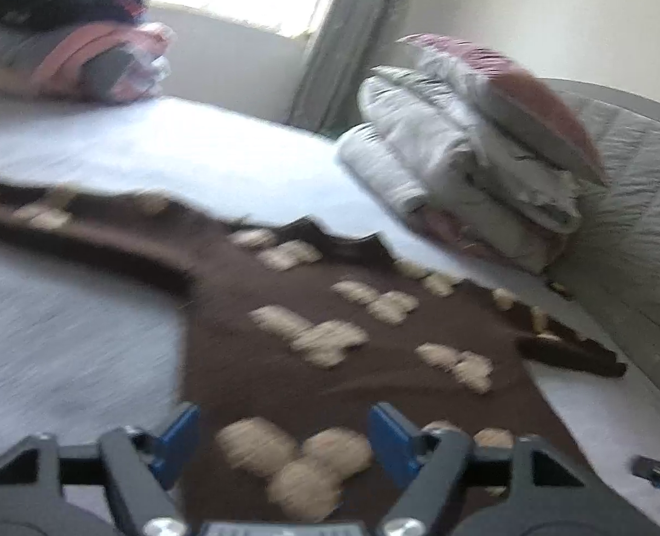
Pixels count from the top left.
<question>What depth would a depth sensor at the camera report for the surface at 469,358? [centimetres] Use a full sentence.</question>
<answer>The distance from the camera to the surface at 469,358 is 41.8 cm.</answer>
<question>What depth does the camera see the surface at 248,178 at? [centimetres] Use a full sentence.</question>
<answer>In camera coordinates, the surface at 248,178 has a depth of 74.2 cm.</answer>
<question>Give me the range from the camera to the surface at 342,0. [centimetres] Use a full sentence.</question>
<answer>By my estimate, the surface at 342,0 is 205.7 cm from the camera.</answer>
